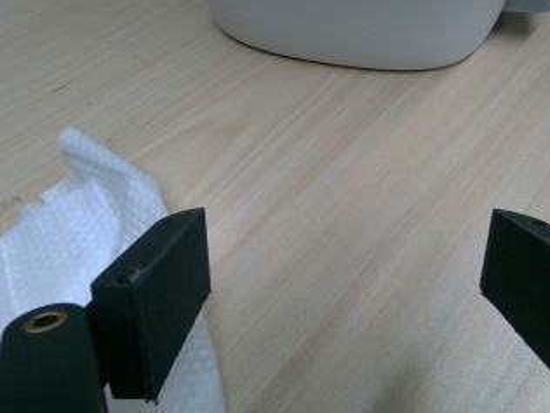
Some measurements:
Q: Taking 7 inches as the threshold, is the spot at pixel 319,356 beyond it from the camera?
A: no
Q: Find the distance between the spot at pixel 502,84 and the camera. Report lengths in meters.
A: 0.199 meters
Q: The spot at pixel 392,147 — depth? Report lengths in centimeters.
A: 18.1 centimeters
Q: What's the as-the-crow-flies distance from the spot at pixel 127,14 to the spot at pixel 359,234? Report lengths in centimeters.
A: 22.7 centimeters
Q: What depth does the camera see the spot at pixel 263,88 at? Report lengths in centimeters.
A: 21.4 centimeters
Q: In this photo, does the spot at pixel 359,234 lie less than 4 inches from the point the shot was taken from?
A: no
